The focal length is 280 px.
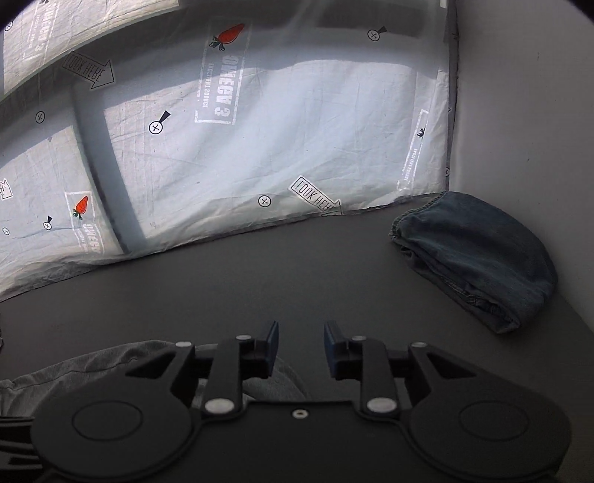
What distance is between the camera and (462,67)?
483mm

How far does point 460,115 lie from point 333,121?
350 millimetres

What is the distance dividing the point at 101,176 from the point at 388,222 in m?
0.665

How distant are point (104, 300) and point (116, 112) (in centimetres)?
38.9

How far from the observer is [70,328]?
0.412 m

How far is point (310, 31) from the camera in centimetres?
40.1

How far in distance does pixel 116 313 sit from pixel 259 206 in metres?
0.401

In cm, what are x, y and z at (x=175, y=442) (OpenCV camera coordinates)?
(-2.5, 3.6, 4.1)

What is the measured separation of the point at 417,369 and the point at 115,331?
1.709 ft

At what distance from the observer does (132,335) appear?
409mm

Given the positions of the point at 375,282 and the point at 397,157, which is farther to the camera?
the point at 397,157

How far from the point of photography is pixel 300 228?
2.080 feet

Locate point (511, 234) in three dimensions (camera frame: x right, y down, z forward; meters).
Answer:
(0.401, -0.047, 0.424)

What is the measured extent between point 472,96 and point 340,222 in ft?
1.555

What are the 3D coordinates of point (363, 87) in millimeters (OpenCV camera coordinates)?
(128, -367, 504)

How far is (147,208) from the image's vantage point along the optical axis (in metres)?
0.542

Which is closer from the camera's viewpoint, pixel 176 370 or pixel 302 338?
pixel 176 370

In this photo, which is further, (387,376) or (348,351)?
(348,351)

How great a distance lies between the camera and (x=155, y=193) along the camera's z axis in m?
0.528

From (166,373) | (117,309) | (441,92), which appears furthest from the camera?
(441,92)

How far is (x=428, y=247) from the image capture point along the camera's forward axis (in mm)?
469

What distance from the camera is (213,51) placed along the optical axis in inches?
15.17

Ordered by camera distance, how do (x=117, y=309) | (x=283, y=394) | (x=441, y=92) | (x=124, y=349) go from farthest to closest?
(x=441, y=92) → (x=117, y=309) → (x=124, y=349) → (x=283, y=394)
